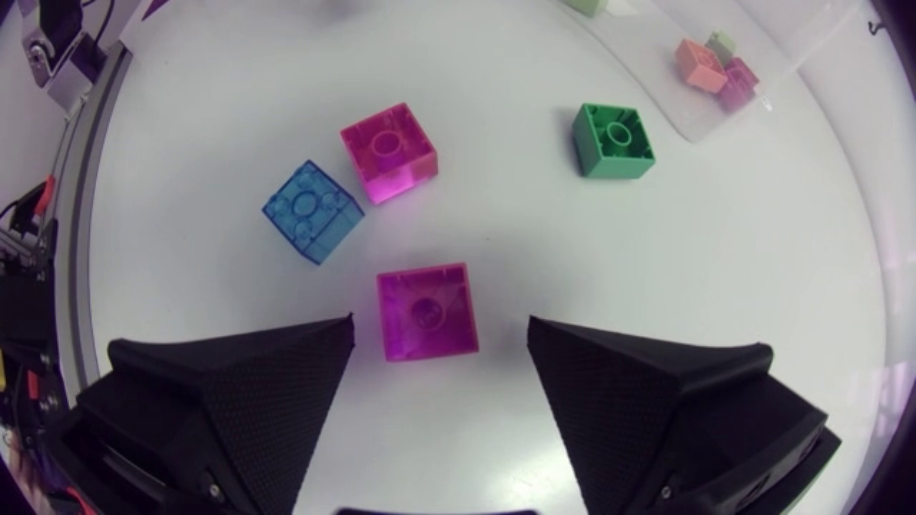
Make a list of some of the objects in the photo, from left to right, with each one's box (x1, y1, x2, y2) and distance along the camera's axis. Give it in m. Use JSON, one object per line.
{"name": "translucent blue toy block", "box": [262, 160, 364, 265], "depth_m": 0.125}
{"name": "pink toy block", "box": [341, 103, 438, 205], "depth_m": 0.127}
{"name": "magenta toy block", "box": [376, 263, 478, 362], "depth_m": 0.112}
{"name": "green toy block", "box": [572, 104, 656, 179], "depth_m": 0.130}

